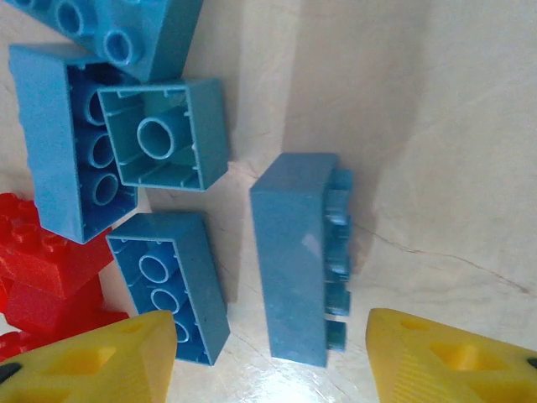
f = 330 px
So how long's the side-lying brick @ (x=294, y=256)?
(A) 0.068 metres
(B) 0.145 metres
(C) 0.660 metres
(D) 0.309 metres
A

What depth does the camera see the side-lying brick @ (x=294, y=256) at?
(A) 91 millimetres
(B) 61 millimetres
A

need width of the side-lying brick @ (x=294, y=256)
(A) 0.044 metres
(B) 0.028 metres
B

